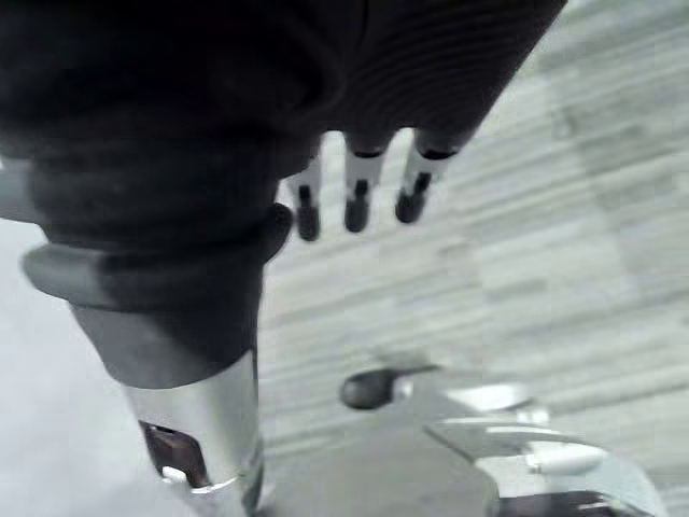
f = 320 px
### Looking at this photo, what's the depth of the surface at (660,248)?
50.3 cm or so.

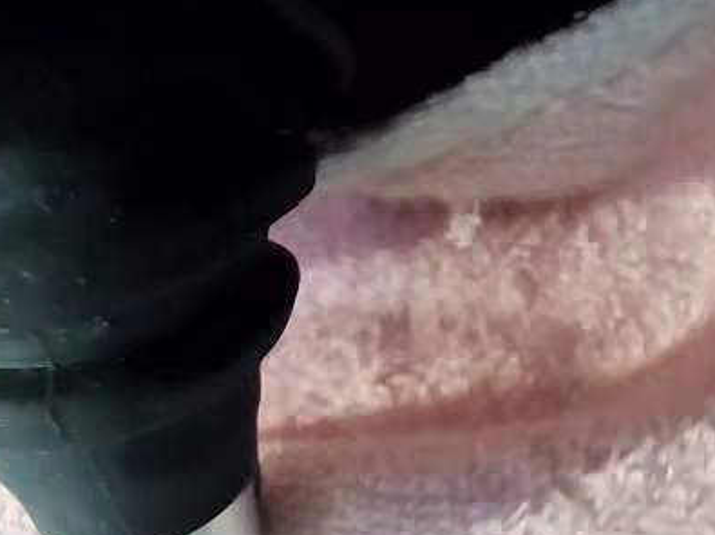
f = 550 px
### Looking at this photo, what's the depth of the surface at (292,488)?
8.5 cm or so.

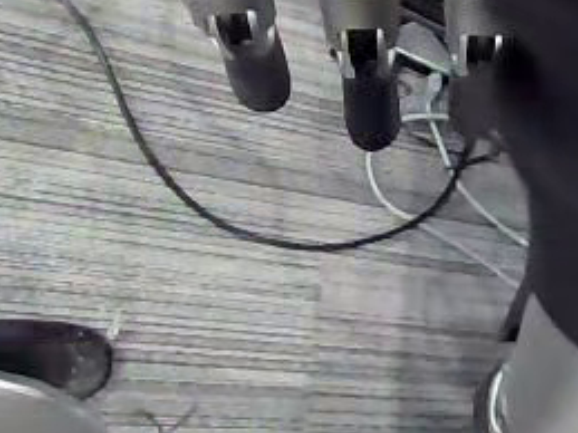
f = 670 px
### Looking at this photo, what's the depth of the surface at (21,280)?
61.7 cm or so.

